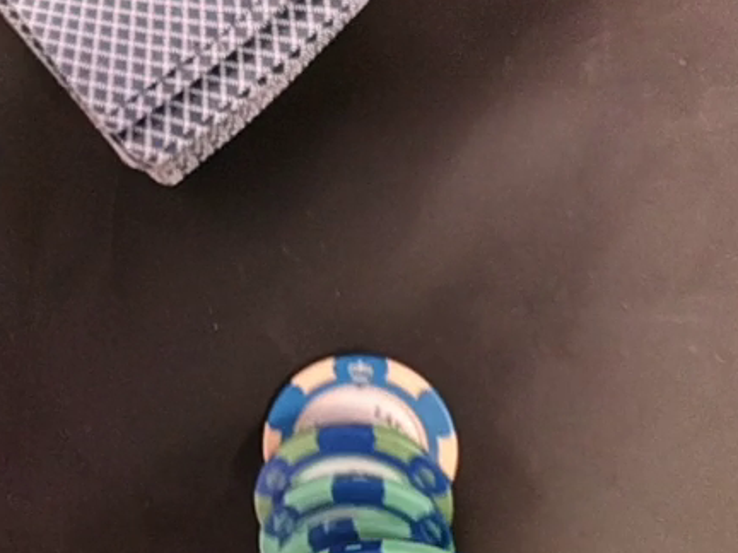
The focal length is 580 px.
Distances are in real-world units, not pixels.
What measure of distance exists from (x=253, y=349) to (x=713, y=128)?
0.112 metres

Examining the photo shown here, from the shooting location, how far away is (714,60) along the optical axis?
4.41 inches

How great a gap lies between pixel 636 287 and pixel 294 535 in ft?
0.281

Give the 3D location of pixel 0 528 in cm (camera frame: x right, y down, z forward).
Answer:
(-9.7, 6.3, 12.1)

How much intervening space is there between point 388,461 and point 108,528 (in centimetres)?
7.1

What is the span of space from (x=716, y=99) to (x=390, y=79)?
0.074 metres

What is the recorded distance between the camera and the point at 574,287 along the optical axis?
11.4 centimetres

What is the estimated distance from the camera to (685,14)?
113 mm

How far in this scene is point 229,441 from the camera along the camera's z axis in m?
0.117

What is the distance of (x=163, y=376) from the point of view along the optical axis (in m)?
0.119

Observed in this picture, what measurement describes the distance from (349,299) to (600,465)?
0.210ft

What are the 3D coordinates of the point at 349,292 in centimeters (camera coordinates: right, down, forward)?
(-0.4, 0.3, 11.7)

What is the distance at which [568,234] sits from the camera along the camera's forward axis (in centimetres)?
11.4

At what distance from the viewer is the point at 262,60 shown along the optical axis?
0.102 meters

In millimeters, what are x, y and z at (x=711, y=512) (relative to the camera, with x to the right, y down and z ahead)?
(79, 54, 110)

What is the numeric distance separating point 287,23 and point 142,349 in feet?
0.240

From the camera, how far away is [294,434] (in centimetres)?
11.1

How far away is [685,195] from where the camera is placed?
11.2 cm
